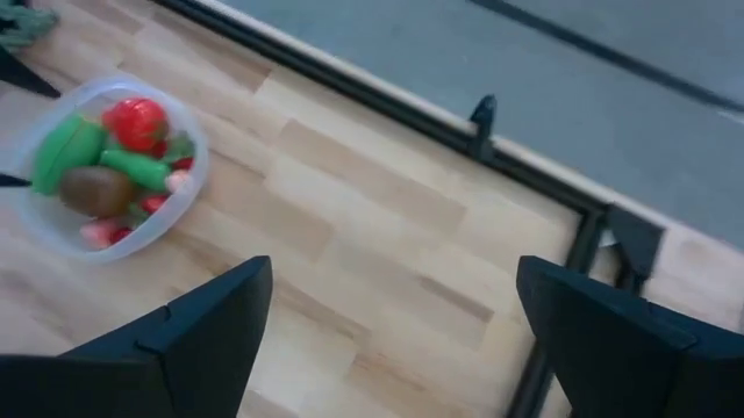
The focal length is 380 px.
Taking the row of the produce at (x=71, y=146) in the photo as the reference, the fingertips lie below it.
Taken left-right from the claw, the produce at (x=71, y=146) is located 12 inches to the left.
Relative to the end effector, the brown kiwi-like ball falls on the left.
